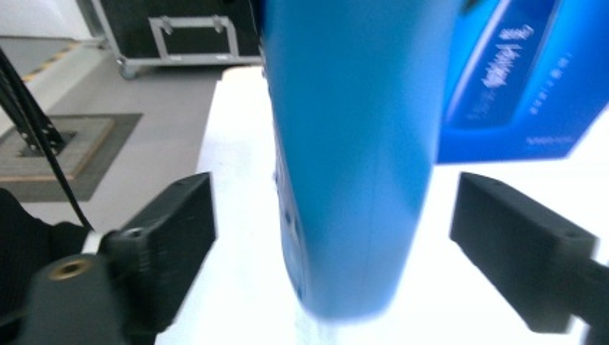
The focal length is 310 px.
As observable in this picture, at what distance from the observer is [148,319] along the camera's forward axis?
0.229 feet

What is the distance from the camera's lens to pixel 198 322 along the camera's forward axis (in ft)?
0.656

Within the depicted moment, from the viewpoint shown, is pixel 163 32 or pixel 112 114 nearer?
pixel 112 114

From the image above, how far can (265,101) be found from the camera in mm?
404

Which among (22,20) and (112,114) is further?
(22,20)

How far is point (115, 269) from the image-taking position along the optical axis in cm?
6.6

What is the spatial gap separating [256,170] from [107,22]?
190.0 cm

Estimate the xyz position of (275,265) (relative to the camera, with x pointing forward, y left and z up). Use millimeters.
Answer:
(230, 21, -68)

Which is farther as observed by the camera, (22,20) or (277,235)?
(22,20)

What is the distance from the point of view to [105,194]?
1.150 metres

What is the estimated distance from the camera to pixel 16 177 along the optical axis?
3.826 feet

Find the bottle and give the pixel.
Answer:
[352, 144]

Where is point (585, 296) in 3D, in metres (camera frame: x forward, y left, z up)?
(0.063, -0.057, -0.025)

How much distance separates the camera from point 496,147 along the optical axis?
11.88 inches

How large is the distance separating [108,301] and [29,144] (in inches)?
64.97

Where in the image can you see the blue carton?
[533, 79]

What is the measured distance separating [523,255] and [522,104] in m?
0.252

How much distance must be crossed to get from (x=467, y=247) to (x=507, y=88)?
22.0cm

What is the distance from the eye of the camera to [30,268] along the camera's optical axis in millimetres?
271
